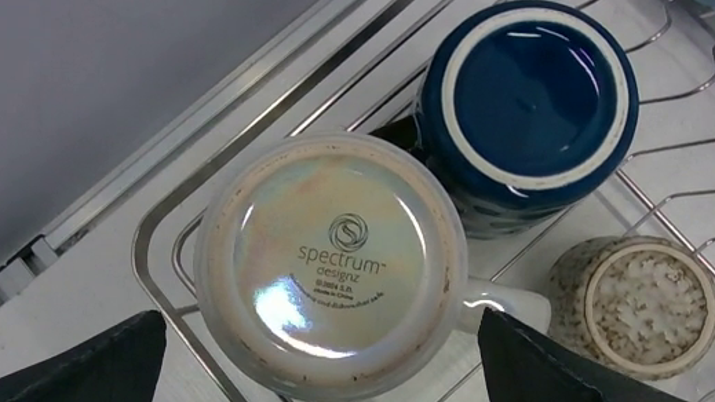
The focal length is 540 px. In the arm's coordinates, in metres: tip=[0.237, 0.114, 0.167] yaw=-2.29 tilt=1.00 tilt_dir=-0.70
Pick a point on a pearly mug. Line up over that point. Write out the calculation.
Pearly mug: pixel (328, 266)
Going straight down, the gripper lands at: (319, 351)
Offset right in the image ~ 0.002 m
Offset up in the image ~ 0.026 m
Image right, in the arm's axes = (cos(yaw), sin(yaw)) = (cos(-2.29), sin(-2.29)) = (-0.659, -0.752)
Image up, in the arm's axes = (-sin(yaw), cos(yaw)) = (0.752, -0.659)
Move = offset right * image right + offset up * image up = 0.002 * (-0.659, -0.752) + 0.026 * (0.752, -0.659) = (0.018, -0.019) m
Target = tip + move = (0.237, 0.114) + (0.018, -0.019) = (0.255, 0.095) m
Length of the move = sqrt(0.018**2 + (-0.019)**2) = 0.026 m
Lined up already (within 0.02 m)? 0.026 >= 0.02, so no
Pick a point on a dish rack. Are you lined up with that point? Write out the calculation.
Dish rack: pixel (160, 273)
Going straight down, the gripper lands at: (319, 351)
Offset right in the image ~ -0.101 m
Offset up in the image ~ 0.044 m
Image right, in the arm's axes = (cos(yaw), sin(yaw)) = (cos(-2.29), sin(-2.29)) = (-0.659, -0.752)
Image up, in the arm's axes = (-sin(yaw), cos(yaw)) = (0.752, -0.659)
Move = offset right * image right + offset up * image up = -0.101 * (-0.659, -0.752) + 0.044 * (0.752, -0.659) = (0.100, 0.047) m
Target = tip + move = (0.237, 0.114) + (0.100, 0.047) = (0.337, 0.161) m
Length of the move = sqrt(0.100**2 + 0.047**2) = 0.110 m
Lined up (within 0.02 m)? 0.110 >= 0.02, so no
